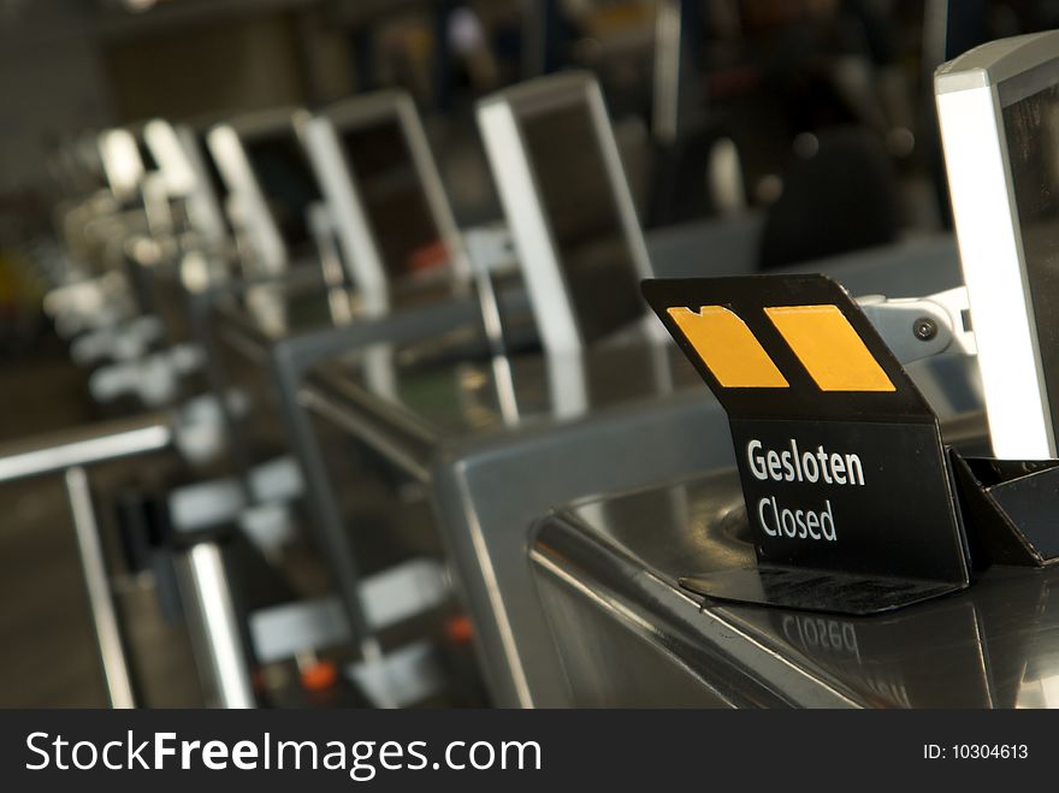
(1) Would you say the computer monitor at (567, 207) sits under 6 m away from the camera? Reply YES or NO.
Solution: YES
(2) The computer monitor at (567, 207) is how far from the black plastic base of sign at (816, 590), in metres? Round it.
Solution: Best guess: 1.1 m.
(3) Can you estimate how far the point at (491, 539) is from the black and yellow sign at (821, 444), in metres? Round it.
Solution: Looks like 0.6 m.
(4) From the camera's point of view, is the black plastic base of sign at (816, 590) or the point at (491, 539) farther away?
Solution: That's the point at (491, 539).
